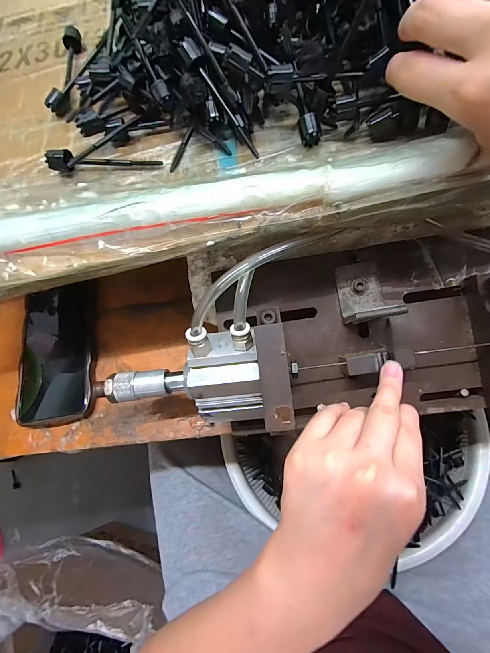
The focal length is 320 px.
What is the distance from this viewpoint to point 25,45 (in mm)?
316

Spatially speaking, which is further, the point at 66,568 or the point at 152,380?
the point at 66,568

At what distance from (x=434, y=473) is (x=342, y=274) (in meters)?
0.318

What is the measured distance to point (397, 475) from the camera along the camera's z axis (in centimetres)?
16.0

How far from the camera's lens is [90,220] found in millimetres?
213

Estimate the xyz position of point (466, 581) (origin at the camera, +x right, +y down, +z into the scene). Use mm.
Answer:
(248, 286, 356)

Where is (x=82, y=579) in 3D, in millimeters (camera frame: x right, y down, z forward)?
(-265, 414, 520)

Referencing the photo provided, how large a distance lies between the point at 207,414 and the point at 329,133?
0.742 ft

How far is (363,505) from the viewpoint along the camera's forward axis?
0.157m

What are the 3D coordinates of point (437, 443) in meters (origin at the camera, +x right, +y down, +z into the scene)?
(0.256, 0.156, 0.424)

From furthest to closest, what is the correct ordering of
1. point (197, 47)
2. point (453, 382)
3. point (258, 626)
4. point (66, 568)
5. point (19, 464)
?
point (19, 464)
point (66, 568)
point (453, 382)
point (197, 47)
point (258, 626)

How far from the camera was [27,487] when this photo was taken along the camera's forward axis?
100.5 cm

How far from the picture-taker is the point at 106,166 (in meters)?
0.246

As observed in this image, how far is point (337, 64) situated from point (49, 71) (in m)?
0.265

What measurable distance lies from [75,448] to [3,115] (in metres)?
0.315

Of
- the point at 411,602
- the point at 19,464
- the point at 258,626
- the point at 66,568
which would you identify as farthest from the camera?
the point at 19,464

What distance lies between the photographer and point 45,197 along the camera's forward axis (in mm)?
237

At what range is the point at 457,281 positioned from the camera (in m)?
0.265

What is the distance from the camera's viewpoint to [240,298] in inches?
8.55

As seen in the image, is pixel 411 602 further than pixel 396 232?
Yes

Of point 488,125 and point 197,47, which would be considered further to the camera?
point 197,47

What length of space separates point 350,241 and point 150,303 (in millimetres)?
215

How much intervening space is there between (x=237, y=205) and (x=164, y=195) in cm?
4.9
